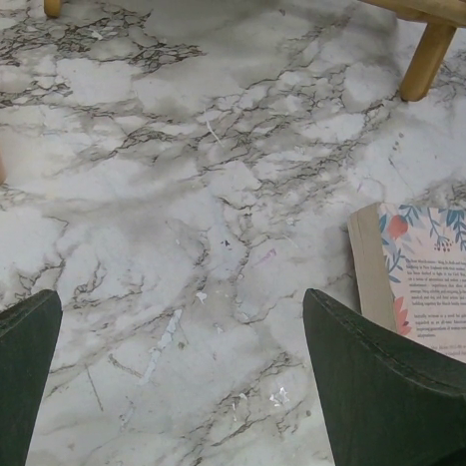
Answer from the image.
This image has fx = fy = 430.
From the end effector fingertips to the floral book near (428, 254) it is 25.9 centimeters.
